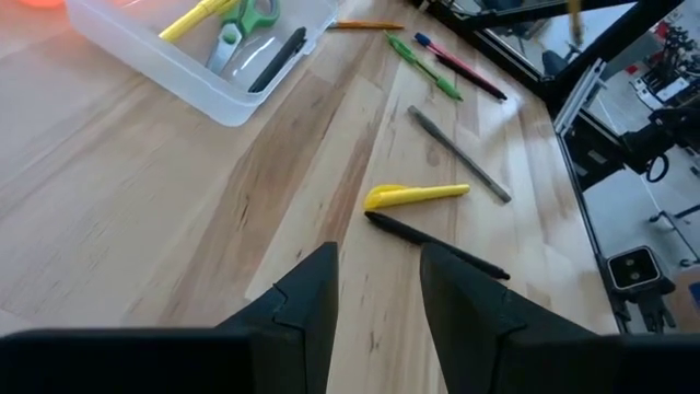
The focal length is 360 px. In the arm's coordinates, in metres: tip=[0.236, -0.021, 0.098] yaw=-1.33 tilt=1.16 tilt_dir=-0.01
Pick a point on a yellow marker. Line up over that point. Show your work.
Yellow marker: at (387, 195)
Going straight down, the gripper lands at: (269, 362)
Gap right in the image ≈ 0.070 m
Gap up in the image ≈ 0.133 m
Image right, in the arm's axes = (cos(yaw), sin(yaw)) = (cos(-1.33), sin(-1.33)) = (0.238, -0.971)
Image up, in the arm's axes = (-sin(yaw), cos(yaw)) = (0.971, 0.238)
Move = gap right * image right + gap up * image up = 0.070 * (0.238, -0.971) + 0.133 * (0.971, 0.238) = (0.146, -0.036) m
New position = tip + move = (0.236, -0.021) + (0.146, -0.036) = (0.382, -0.057) m
Distance to move = sqrt(0.146^2 + (-0.036)^2) = 0.150 m
Lined up already (within 0.02 m)? 0.150 >= 0.02, so no
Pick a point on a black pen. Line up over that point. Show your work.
Black pen: at (387, 223)
Going straight down, the gripper lands at: (269, 362)
Gap right in the image ≈ 0.072 m
Gap up in the image ≈ 0.110 m
Image right, in the arm's axes = (cos(yaw), sin(yaw)) = (cos(-1.33), sin(-1.33)) = (0.238, -0.971)
Image up, in the arm's axes = (-sin(yaw), cos(yaw)) = (0.971, 0.238)
Move = gap right * image right + gap up * image up = 0.072 * (0.238, -0.971) + 0.110 * (0.971, 0.238) = (0.124, -0.044) m
New position = tip + move = (0.236, -0.021) + (0.124, -0.044) = (0.360, -0.065) m
Distance to move = sqrt(0.124^2 + (-0.044)^2) = 0.132 m
Lined up already (within 0.02 m)? 0.132 >= 0.02, so no
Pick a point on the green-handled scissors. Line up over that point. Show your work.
Green-handled scissors: at (244, 20)
Going straight down, the gripper lands at: (269, 362)
Gap right in the image ≈ -0.078 m
Gap up in the image ≈ 0.266 m
Image right, in the arm's axes = (cos(yaw), sin(yaw)) = (cos(-1.33), sin(-1.33)) = (0.238, -0.971)
Image up, in the arm's axes = (-sin(yaw), cos(yaw)) = (0.971, 0.238)
Move = gap right * image right + gap up * image up = -0.078 * (0.238, -0.971) + 0.266 * (0.971, 0.238) = (0.240, 0.139) m
New position = tip + move = (0.236, -0.021) + (0.240, 0.139) = (0.476, 0.118) m
Distance to move = sqrt(0.240^2 + 0.139^2) = 0.277 m
Lined up already (within 0.02 m)? 0.277 >= 0.02, so no
